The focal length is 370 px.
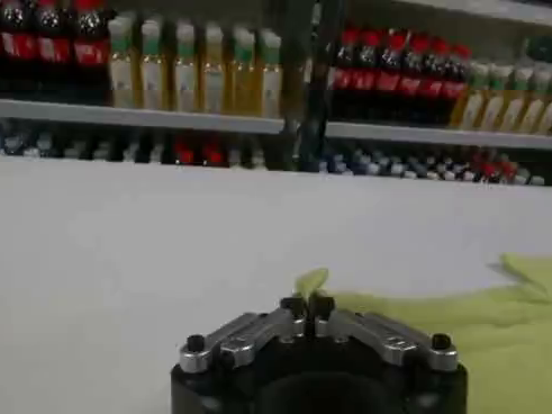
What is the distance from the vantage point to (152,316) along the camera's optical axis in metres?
0.26

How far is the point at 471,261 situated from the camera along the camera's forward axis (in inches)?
14.92

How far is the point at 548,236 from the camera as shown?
1.477ft

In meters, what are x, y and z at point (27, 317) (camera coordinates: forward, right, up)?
(0.248, -0.165, -0.074)

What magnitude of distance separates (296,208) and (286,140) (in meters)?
0.58

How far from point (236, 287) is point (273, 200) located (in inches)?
6.32

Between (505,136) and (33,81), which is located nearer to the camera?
(33,81)

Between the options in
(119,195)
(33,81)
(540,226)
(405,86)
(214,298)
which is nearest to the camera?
(214,298)

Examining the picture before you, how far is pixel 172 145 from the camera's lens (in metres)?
1.09

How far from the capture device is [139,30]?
2.990ft

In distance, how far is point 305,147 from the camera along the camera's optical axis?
3.094 ft

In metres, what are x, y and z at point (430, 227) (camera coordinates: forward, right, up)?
(0.431, 0.181, -0.024)

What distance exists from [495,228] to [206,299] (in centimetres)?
36.6

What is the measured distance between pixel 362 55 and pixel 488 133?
493 millimetres

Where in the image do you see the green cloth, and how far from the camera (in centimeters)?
(311, 281), 31.5 centimeters

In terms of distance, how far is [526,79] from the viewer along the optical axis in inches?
43.23

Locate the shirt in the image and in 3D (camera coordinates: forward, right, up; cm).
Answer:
[531,325], at (30.2, 21.4, -9.9)

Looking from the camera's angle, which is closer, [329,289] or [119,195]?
[329,289]

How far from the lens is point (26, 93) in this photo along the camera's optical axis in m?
0.86
